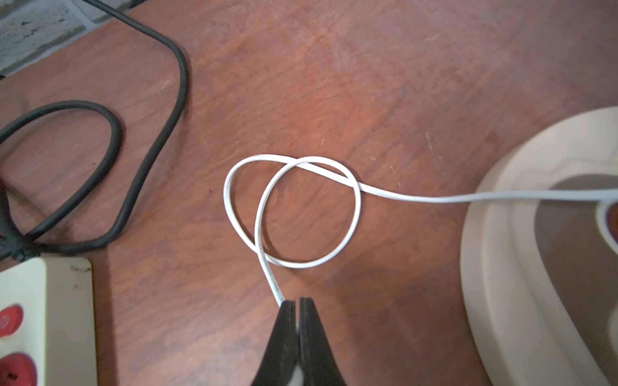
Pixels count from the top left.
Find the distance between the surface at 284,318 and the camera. approximately 3.0 inches
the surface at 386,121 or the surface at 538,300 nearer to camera the surface at 538,300
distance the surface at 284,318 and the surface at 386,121 approximately 5.6 inches
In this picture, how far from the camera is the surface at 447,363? approximately 4.6 inches
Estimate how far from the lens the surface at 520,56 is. approximately 6.4 inches
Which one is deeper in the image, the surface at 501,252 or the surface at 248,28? the surface at 248,28
